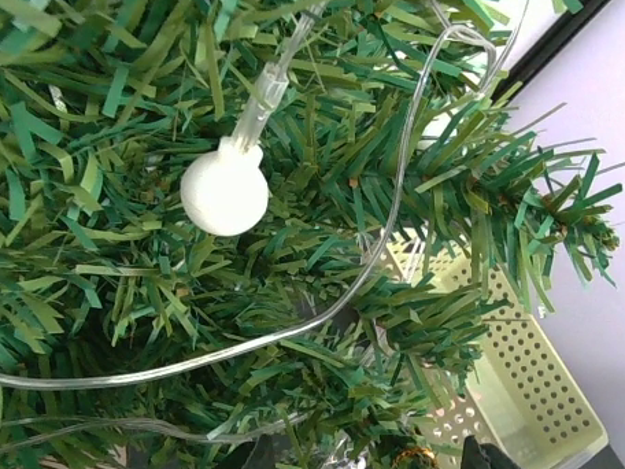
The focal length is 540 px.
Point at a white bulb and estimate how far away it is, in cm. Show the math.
Position in the image: (225, 192)
Opposite edges: (224, 137), (224, 235)
Apparent span = 235 - 137 = 98 px
Physical span ≈ 1.7 cm
Depth = focal length * physical span / apparent span = 540 * 1.7 / 98 = 9.4 cm
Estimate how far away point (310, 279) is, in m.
0.132
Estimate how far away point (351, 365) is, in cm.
11.6
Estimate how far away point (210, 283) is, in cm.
13.4
